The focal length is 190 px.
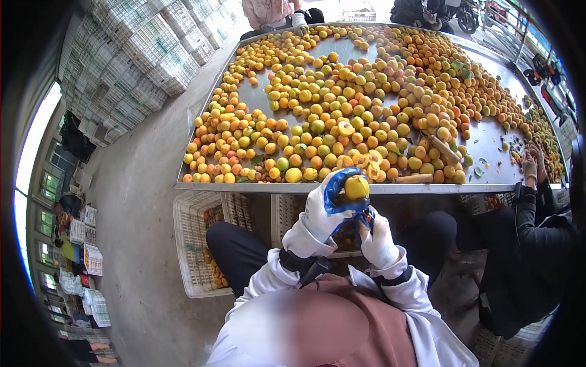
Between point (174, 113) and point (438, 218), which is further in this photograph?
point (174, 113)

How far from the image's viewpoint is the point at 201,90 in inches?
58.08

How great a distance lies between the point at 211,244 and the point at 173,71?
2.049 m

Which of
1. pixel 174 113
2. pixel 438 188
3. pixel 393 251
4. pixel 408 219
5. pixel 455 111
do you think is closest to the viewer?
pixel 393 251

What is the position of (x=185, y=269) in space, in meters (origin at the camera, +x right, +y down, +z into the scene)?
(-0.553, 0.413, 0.705)

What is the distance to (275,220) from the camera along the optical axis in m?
0.680

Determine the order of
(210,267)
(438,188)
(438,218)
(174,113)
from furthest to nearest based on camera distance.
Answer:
(174,113) > (210,267) > (438,188) > (438,218)

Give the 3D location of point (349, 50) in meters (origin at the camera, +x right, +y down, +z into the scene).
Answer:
(0.244, -0.654, 0.733)

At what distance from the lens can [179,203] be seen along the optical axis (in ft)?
2.783

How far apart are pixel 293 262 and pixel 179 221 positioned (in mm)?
781

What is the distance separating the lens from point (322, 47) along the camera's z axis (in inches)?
31.93

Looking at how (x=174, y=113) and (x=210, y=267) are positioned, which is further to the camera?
(x=174, y=113)

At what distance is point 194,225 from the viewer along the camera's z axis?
0.918 meters

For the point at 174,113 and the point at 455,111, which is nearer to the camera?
the point at 455,111

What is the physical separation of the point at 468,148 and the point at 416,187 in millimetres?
335

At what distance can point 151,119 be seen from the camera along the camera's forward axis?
1.780 metres

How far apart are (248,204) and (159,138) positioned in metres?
1.383

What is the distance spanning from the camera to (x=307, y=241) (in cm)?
30.7

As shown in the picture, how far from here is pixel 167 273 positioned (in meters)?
0.970

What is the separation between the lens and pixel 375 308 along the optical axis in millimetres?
268

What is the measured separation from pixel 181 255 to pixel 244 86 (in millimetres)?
890

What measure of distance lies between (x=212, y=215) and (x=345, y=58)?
1.119 meters

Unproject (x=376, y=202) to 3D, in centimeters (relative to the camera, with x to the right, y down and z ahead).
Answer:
(38.1, 9.7, 88.2)
